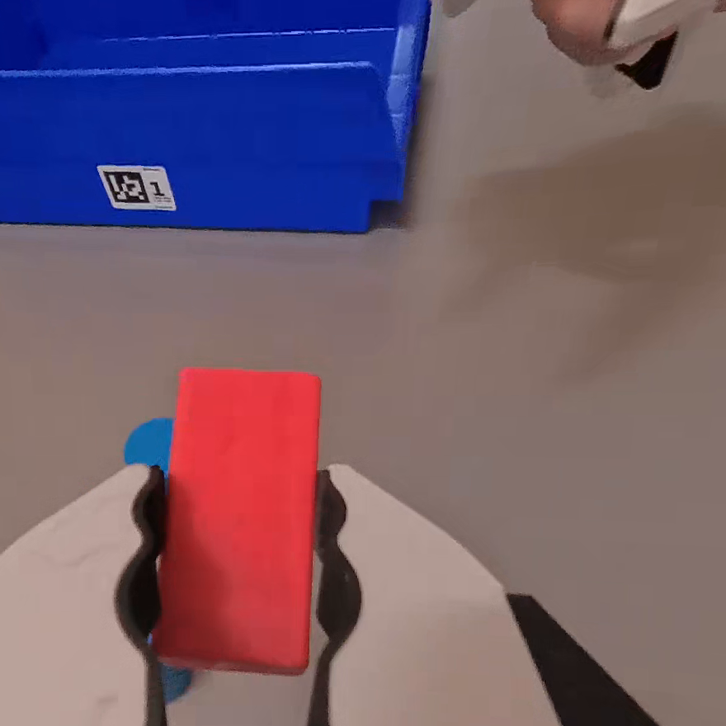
From where the picture was taken, pixel 570,397 is about 355 millimeters away.
From the viewpoint of this photo, pixel 538,553 is 303 millimeters away.
Seen from the camera, pixel 538,398 lies at a depth of 355 millimeters.
The range from the camera to pixel 188,248 is 420 millimeters.
In this image, the depth of pixel 721,581 is roughly 298 millimeters.
